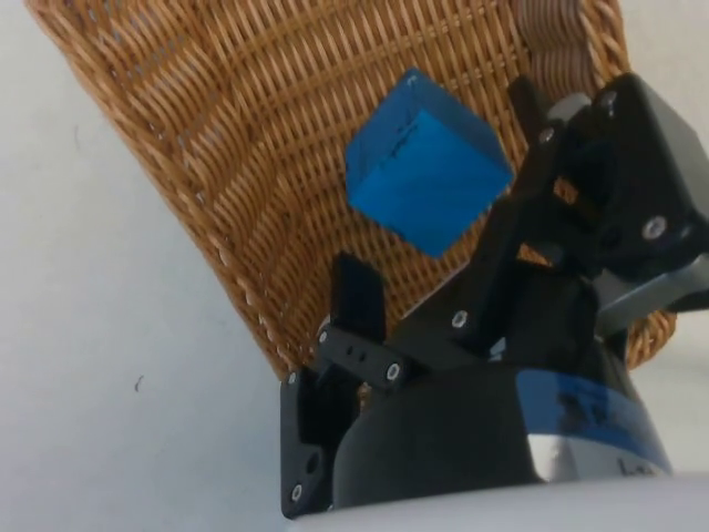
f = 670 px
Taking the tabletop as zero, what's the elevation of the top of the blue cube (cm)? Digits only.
6.7
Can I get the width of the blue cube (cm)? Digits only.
6.7
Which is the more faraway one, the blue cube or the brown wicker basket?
brown wicker basket
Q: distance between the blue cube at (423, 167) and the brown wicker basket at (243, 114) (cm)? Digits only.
9.5
